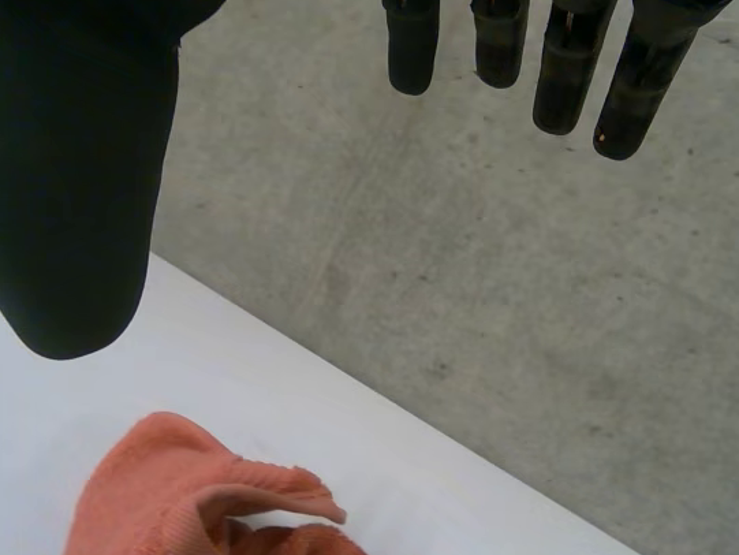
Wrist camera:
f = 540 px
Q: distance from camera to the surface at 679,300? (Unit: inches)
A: 23.9 inches or so.
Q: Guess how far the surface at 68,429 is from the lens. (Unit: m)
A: 0.419 meters or so.
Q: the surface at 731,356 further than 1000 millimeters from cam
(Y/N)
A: N.
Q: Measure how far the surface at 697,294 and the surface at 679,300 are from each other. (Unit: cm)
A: I get 2.0 centimeters.
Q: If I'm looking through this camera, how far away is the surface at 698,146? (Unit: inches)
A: Somewhere near 23.1 inches.
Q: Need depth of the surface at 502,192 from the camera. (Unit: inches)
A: It's roughly 26.0 inches from the lens.
